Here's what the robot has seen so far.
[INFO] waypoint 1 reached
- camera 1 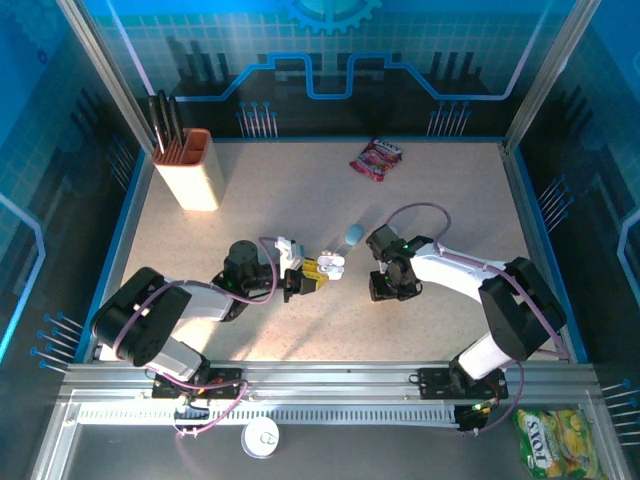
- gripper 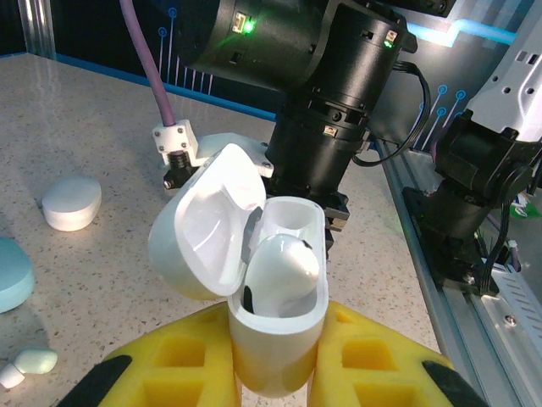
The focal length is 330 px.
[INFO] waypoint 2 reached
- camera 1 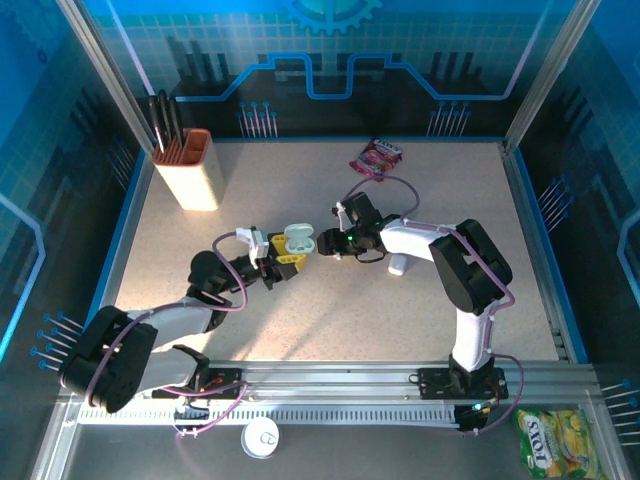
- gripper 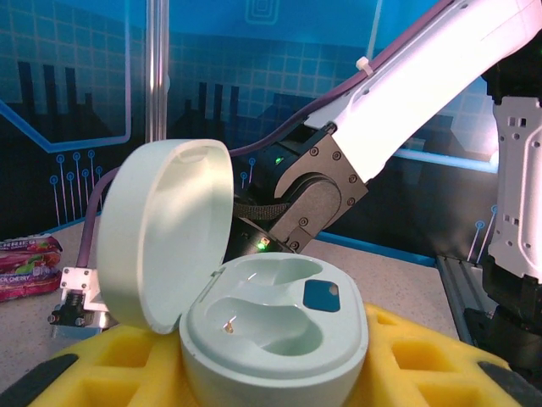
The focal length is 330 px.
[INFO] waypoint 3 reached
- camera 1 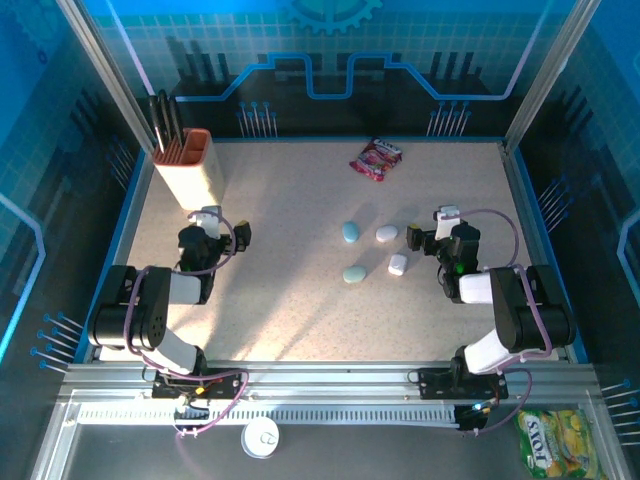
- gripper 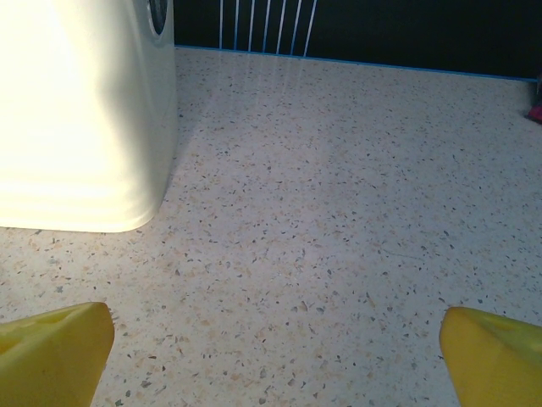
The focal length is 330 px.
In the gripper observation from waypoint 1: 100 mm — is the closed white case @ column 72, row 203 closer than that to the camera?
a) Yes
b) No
b)
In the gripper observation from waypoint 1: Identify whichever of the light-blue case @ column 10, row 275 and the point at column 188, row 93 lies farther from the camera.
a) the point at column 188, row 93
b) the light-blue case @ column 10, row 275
a)
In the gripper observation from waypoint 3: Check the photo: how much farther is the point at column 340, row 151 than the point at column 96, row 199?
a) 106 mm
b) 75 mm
a)
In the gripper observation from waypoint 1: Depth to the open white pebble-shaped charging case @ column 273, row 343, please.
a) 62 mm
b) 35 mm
a)
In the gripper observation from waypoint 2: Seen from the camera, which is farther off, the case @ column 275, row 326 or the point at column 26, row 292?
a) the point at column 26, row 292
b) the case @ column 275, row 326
a)
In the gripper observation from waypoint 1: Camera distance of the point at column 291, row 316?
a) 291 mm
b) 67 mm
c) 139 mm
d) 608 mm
b)
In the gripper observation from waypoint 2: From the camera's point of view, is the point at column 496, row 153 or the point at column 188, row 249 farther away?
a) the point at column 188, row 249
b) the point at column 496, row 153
b)
